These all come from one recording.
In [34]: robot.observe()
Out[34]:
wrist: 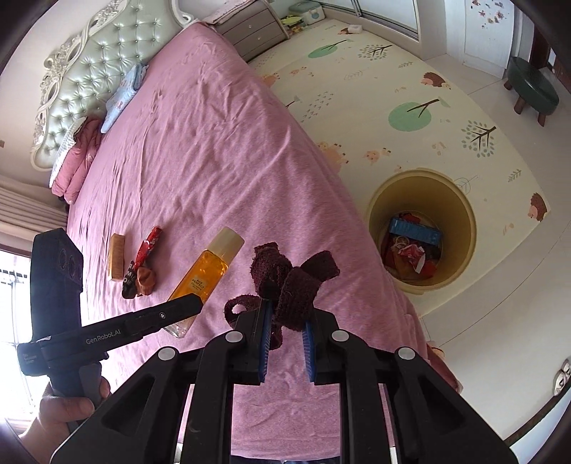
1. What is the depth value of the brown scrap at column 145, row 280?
About 34.9 centimetres
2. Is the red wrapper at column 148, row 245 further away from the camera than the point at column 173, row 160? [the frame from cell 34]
No
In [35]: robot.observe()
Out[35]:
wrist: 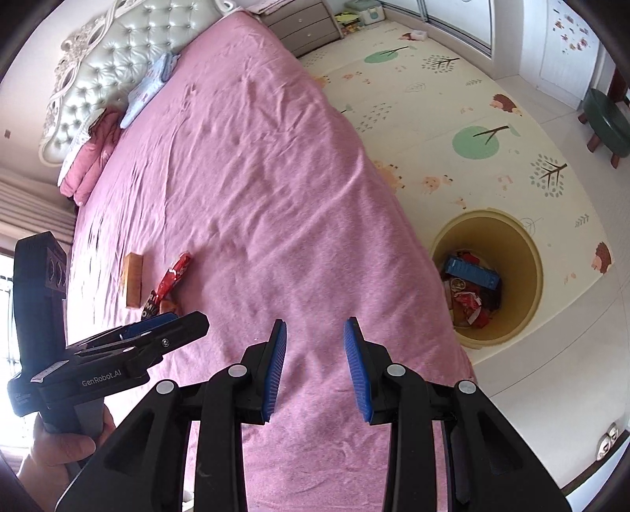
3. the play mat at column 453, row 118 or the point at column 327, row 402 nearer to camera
The point at column 327, row 402
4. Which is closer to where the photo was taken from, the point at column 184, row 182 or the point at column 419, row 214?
The point at column 184, row 182
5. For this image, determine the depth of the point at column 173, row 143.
About 50.7 centimetres
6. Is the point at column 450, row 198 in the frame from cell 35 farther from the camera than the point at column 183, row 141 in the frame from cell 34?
Yes
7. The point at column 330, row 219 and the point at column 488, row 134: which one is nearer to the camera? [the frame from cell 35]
The point at column 330, row 219
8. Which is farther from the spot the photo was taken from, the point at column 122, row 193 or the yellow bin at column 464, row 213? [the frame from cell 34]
The point at column 122, row 193
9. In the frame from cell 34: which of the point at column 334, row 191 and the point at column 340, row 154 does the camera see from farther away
The point at column 340, row 154
